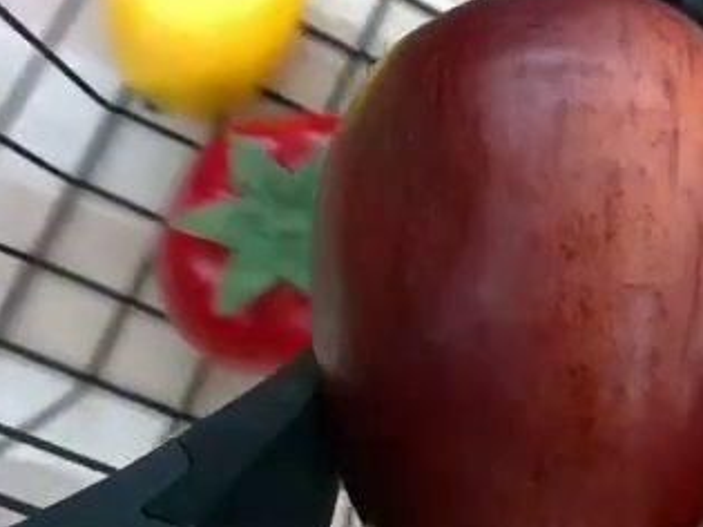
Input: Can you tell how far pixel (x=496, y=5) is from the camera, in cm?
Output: 7.8
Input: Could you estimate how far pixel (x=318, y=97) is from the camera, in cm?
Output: 24.2
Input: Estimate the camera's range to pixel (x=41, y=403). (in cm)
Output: 22.9
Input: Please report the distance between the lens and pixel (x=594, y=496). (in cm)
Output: 7.2
